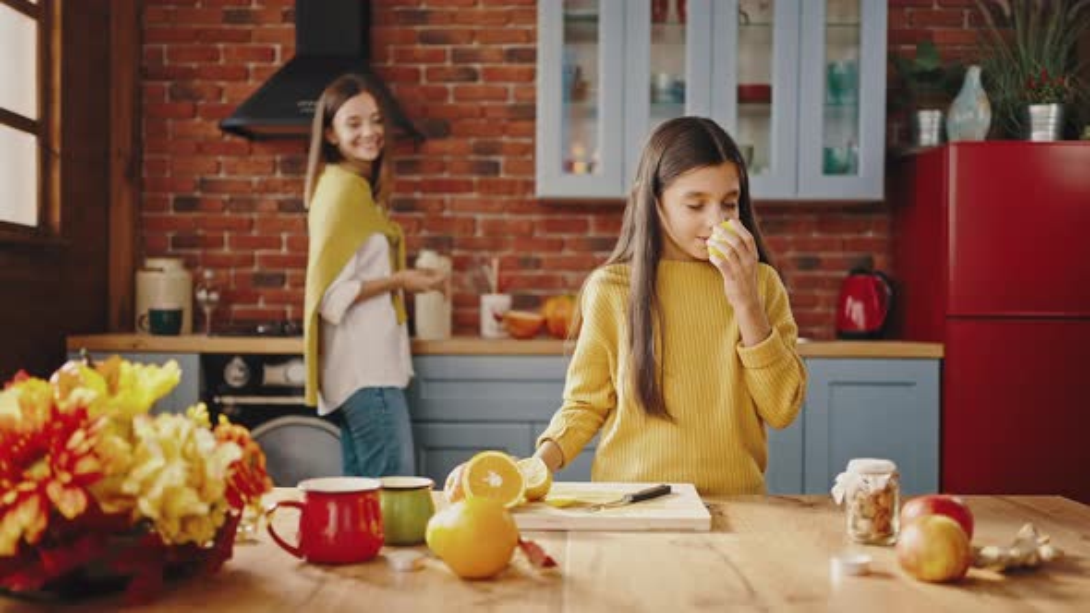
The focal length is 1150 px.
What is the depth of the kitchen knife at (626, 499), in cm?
153.7
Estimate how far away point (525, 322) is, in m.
3.85
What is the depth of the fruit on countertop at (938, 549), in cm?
118.6
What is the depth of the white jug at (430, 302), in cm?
386.1
